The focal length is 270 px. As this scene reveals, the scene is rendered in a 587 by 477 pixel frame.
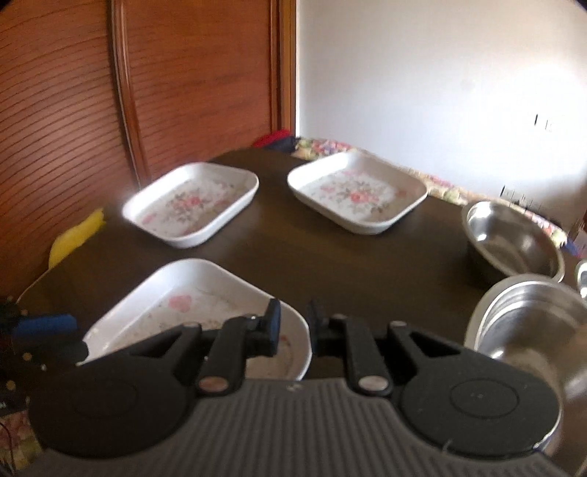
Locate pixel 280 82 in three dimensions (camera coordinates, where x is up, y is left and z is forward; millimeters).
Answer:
(750, 65, 1100)

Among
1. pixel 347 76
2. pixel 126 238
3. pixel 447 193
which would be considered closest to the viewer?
pixel 126 238

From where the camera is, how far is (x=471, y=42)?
1127mm

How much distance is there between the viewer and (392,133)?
187.5 centimetres

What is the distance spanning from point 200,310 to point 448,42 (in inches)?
80.93

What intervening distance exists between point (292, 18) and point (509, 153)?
1.890 m

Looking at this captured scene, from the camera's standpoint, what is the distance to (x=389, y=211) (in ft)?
1.039

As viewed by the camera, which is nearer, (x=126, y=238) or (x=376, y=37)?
(x=126, y=238)

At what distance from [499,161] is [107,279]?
6.947ft

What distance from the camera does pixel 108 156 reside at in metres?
0.644

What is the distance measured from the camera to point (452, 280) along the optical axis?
232 millimetres

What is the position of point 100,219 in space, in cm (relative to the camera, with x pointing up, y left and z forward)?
(6.5, 45.6, 53.2)

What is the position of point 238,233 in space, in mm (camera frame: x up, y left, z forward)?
(15, 59, 288)

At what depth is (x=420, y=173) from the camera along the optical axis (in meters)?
1.237

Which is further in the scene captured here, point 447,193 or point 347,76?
point 347,76

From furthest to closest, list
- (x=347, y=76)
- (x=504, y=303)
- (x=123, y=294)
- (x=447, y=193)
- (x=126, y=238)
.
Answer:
(x=347, y=76)
(x=447, y=193)
(x=126, y=238)
(x=123, y=294)
(x=504, y=303)

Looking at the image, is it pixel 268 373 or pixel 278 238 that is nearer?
pixel 268 373

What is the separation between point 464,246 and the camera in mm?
269

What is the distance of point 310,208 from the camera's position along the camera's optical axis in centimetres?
32.2

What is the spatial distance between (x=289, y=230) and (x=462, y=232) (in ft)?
0.672

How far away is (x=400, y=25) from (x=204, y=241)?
204.1 cm

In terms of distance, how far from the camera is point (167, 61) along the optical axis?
2.115 ft

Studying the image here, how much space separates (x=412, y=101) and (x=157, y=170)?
1.730 meters
